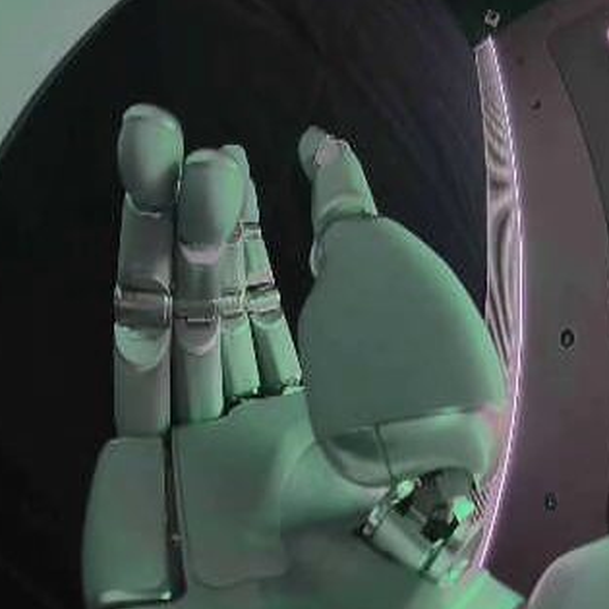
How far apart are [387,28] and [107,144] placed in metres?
1.323

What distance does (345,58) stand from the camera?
79.5 cm

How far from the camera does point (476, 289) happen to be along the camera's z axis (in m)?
1.419

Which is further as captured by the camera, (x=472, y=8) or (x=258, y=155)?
(x=472, y=8)

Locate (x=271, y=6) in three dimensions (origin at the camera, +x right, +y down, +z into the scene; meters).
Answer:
(-0.113, -0.775, 0.614)

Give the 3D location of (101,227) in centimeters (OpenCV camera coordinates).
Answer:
(-42.3, -10.9, 43.4)

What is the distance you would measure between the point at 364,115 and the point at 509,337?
149.2cm

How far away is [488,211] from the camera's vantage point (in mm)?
1522

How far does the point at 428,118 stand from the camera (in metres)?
1.129

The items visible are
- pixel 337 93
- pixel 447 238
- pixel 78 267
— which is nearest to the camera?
pixel 78 267

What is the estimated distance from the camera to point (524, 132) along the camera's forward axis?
1.469 meters

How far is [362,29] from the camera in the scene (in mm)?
853

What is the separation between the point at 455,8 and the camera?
1.625 meters

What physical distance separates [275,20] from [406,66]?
79.1 cm

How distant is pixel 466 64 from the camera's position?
5.204ft

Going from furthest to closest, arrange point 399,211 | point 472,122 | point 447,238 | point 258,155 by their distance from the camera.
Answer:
point 472,122 > point 447,238 > point 399,211 > point 258,155

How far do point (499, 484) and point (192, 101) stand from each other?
7.156 ft

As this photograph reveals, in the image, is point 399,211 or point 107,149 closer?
point 107,149

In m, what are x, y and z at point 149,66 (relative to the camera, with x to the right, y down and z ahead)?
(-0.384, -0.442, 0.449)

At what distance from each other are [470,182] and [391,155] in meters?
0.893

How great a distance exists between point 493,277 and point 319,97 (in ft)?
4.843

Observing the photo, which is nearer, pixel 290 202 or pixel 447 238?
pixel 290 202

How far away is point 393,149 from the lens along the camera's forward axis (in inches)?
37.34
